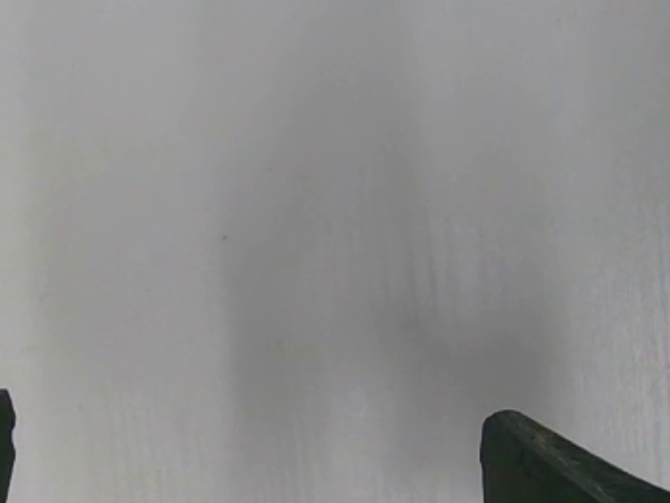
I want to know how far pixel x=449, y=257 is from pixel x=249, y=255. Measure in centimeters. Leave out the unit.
5.7
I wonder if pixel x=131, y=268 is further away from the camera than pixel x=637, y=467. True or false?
true
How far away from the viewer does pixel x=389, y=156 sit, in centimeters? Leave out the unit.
23.6
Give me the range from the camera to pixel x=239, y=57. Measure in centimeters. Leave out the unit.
24.8
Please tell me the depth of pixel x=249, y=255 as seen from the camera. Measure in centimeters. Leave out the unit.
24.4
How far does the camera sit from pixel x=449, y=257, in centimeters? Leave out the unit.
23.1
